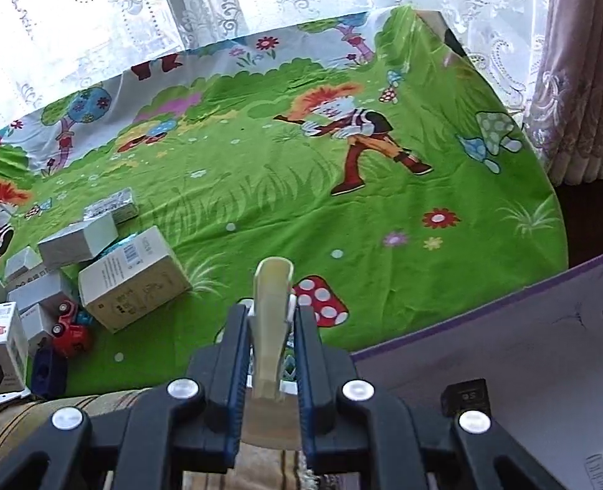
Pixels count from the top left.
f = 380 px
* **the spot at (436, 461) or the spot at (37, 0) nearer camera:** spot at (436, 461)
* **the spot at (37, 0) to the spot at (498, 381) dist (cm):** 101.3
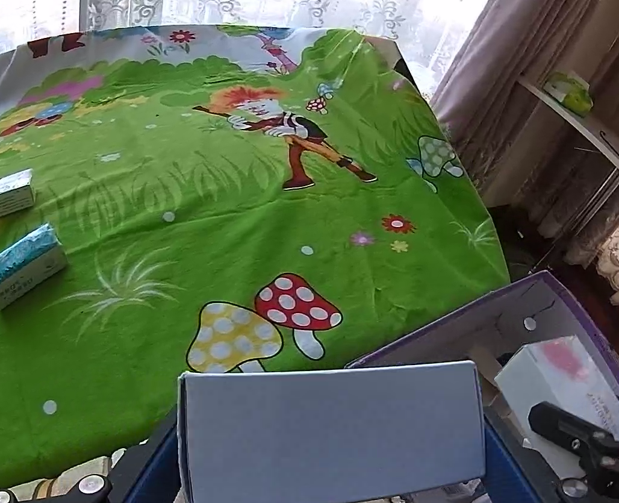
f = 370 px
* **the spot at (441, 89) or the plain pale grey-blue cardboard box near (329, 435) nearer camera:** plain pale grey-blue cardboard box near (329, 435)
* **the spot at (96, 399) to the plain pale grey-blue cardboard box near (329, 435) dist (cm):** 17.6
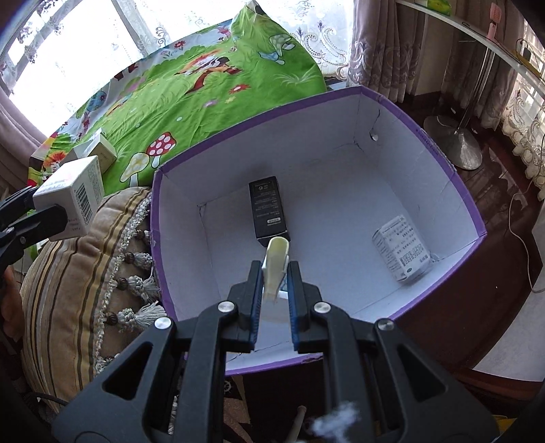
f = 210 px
* **the small white carton near (403, 249) or the black carton near (267, 210) nearer camera:** small white carton
* **the spot at (167, 201) to the black carton near (267, 210) dist (cm):** 12.8
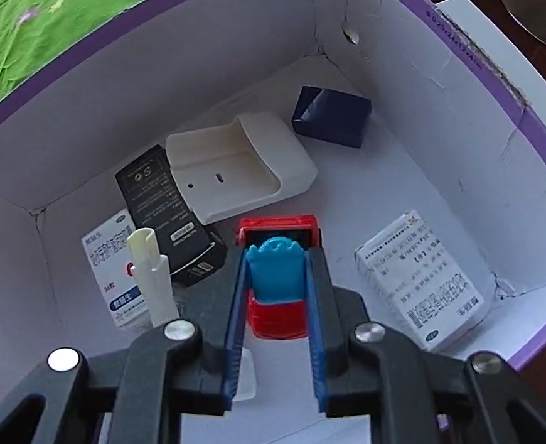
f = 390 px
* **the spot at (272, 98) or the medicine boxes near (425, 291) nearer camera:** medicine boxes near (425, 291)
* **the spot at (445, 261) to the spot at (231, 58) dist (cm):** 19.4
